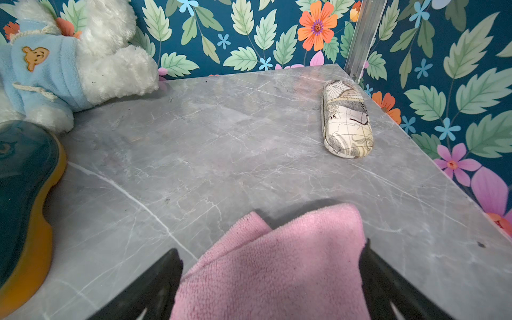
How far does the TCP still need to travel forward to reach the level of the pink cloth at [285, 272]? About 0.7 inches
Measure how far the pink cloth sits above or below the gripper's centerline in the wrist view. 1.5 inches down
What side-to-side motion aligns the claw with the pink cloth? 0.6 inches right
